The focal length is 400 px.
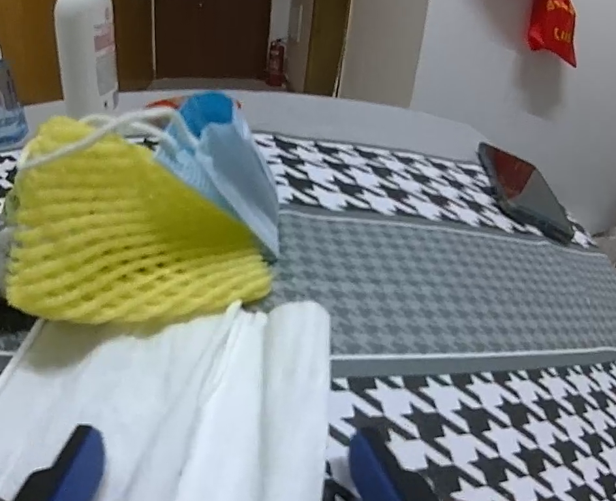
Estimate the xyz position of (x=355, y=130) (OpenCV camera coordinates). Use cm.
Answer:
(5.1, -12.1, 38.9)

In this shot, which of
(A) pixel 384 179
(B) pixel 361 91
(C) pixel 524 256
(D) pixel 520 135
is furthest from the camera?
(B) pixel 361 91

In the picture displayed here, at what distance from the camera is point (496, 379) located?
164mm

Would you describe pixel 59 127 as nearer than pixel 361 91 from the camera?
Yes

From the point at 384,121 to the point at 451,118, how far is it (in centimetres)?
101.3

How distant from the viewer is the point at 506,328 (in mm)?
194

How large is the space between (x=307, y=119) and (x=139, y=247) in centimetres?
28.5

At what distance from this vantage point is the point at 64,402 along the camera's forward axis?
0.379 feet

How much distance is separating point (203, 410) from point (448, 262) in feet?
0.550

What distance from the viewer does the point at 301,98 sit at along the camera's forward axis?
1.494ft

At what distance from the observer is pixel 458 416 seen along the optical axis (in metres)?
0.145

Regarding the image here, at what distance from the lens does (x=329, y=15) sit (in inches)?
93.16

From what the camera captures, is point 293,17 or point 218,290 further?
point 293,17

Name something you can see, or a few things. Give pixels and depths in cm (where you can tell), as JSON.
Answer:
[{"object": "yellow foam fruit net", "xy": [127, 246]}, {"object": "white folded cloth", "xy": [198, 442], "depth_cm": 11.3}, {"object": "blue face mask", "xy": [224, 175], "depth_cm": 15.5}]

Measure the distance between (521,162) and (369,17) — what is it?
1.449 metres

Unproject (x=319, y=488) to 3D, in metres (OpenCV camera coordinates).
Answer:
(0.006, 0.070, 0.105)

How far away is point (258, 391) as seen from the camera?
13.3cm

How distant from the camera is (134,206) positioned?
143mm
